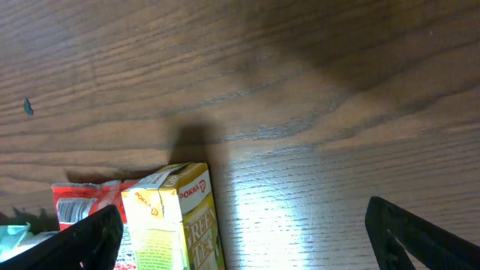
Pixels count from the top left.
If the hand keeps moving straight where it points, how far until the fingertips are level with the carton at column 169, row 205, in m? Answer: About 0.039 m
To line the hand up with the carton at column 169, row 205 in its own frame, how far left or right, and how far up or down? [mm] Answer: Left 40 mm, then down 26 mm
